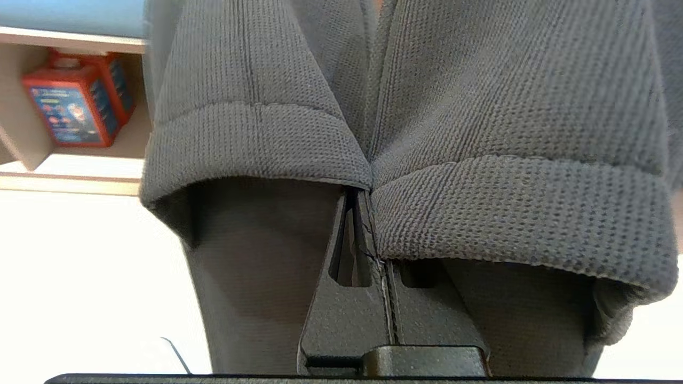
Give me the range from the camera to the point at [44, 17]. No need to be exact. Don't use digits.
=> Sixty-two centimetres
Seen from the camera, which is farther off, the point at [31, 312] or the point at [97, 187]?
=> The point at [97, 187]
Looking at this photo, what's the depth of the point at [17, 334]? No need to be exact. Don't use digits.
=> Sixty-six centimetres
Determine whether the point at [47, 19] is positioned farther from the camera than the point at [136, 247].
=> No
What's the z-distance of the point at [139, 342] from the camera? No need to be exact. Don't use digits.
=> Sixty-eight centimetres
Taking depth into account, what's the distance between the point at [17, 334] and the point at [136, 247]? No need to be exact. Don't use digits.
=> Twenty-five centimetres
